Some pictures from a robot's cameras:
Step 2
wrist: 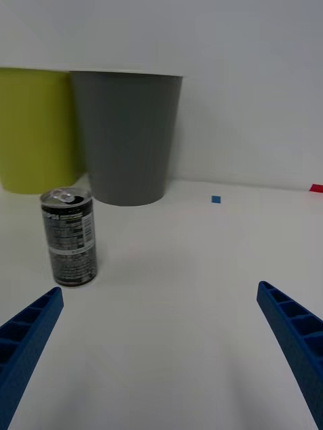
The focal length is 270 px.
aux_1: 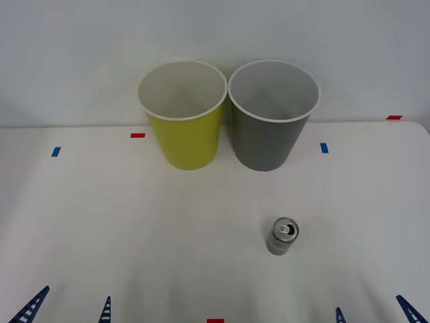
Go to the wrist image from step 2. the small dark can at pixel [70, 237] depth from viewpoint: 10.7 inches
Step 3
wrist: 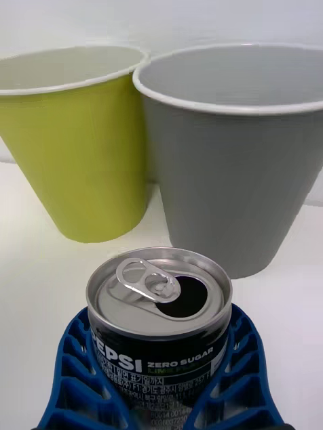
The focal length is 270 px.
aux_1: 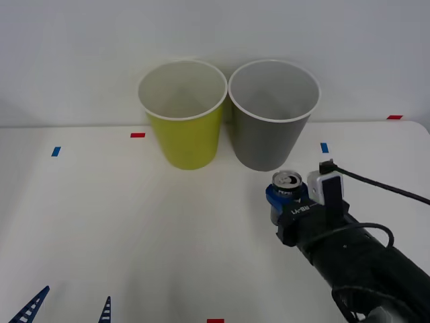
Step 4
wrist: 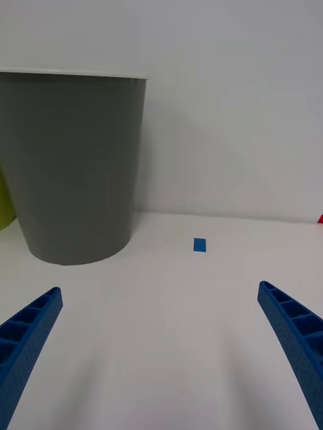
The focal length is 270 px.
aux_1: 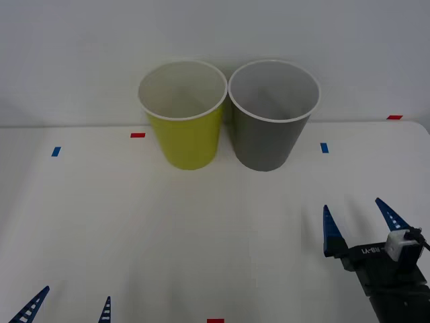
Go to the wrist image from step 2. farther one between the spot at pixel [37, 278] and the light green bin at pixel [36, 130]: the light green bin at pixel [36, 130]
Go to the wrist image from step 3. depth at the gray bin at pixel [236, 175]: 8.7 inches
